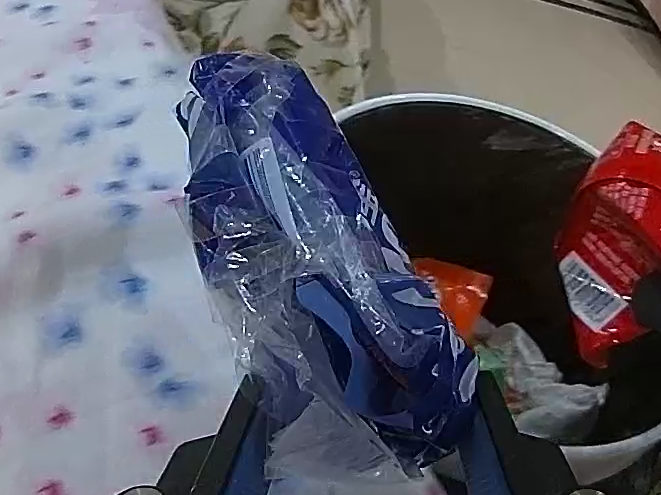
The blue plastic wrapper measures 3.4 centimetres across.
